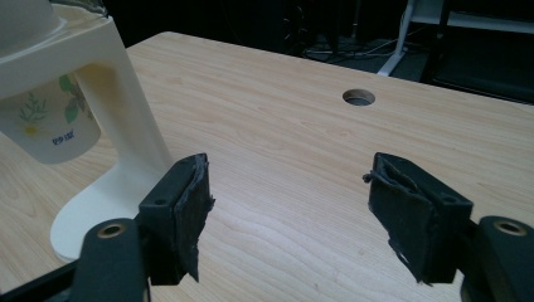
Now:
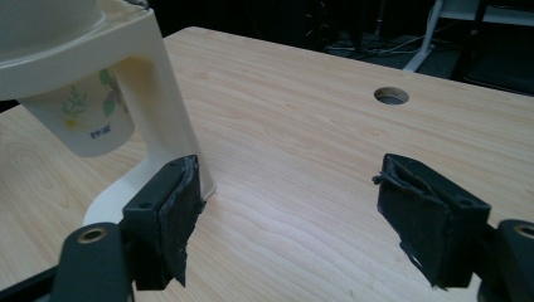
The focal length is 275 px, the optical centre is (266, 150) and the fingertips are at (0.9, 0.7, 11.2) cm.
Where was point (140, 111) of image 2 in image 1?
[106, 116]
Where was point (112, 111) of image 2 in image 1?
[75, 117]
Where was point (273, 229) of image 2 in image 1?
[243, 229]
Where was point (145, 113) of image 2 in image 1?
[111, 119]
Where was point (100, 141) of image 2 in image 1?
[63, 147]
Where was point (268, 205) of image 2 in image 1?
[239, 206]
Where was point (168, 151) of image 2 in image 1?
[137, 156]
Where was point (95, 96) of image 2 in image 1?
[55, 103]
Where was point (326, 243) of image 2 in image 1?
[294, 240]
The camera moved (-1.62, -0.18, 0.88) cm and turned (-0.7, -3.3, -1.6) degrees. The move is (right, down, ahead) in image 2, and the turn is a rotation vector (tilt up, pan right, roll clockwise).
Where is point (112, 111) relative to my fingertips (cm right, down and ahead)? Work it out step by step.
Match in image 1: (75, 117)
Lens distortion: small
Without the rotation = (75, 117) rotated by (0.7, 3.3, 1.6) degrees = (98, 110)
Disparity in x = 98 - 112 = -14 px
Pixels from centre = 98 - 266 = -168 px
Depth = (focal length * move right - pixels from centre * move ahead) / disparity = (275 * (-1.62) - (-168) * 0.88) / (-14) = (-445.5 - (-147.84)) / (-14) = -297.66 / (-14) = 21.3 cm
Right of the camera = (x - centre x) * depth / focal length = (112 - 266) * 21.3 / 275 = -11.9 cm
Down from the camera = (y - centre y) * depth / focal length = (111 - 150) * 21.3 / 275 = -3.0 cm
From the fingertips = (right, down, depth) - fingertips = (-11.9, -3.0, 21.3) - (0.9, 0.7, 11.2) = (-12.8, -3.7, 10.1) cm
Would closing now pinch that exact spot? no
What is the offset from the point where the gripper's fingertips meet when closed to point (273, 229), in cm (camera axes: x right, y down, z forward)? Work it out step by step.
Match in image 1: (243, 229)
Lens distortion: small
Without the rotation = (243, 229) rotated by (0.7, 3.3, 1.6) degrees = (257, 225)
Disparity in x = 257 - 273 = -16 px
Pixels from centre = 257 - 266 = -9 px
Depth = (focal length * move right - pixels from centre * move ahead) / disparity = (275 * (-1.62) - (-9) * 0.88) / (-16) = (-445.5 - (-7.92)) / (-16) = -437.58 / (-16) = 27.3 cm
Right of the camera = (x - centre x) * depth / focal length = (273 - 266) * 27.3 / 275 = 0.7 cm
Down from the camera = (y - centre y) * depth / focal length = (229 - 150) * 27.3 / 275 = 7.8 cm
From the fingertips = (right, down, depth) - fingertips = (0.7, 7.8, 27.3) - (0.9, 0.7, 11.2) = (-0.2, 7.1, 16.1) cm
Would closing now pinch that exact spot? no
